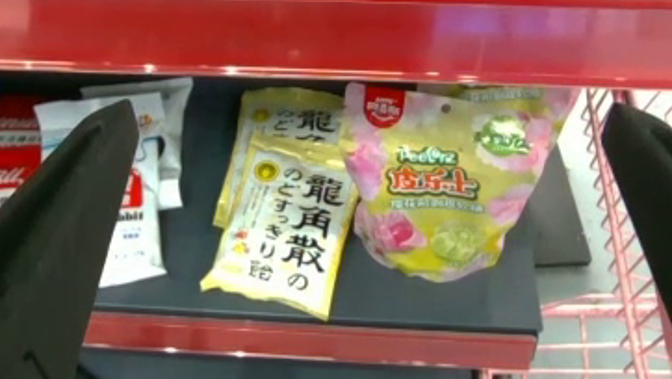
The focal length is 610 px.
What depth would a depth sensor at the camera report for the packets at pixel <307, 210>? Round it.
approximately 66cm
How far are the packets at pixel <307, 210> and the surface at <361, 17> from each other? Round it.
approximately 42cm
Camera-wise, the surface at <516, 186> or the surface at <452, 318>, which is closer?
the surface at <516, 186>
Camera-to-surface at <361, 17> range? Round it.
approximately 26cm
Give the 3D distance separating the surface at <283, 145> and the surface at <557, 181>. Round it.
approximately 83cm
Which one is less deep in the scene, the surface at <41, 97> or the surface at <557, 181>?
the surface at <41, 97>
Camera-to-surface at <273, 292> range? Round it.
approximately 62cm
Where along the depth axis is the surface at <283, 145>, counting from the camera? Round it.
approximately 70cm
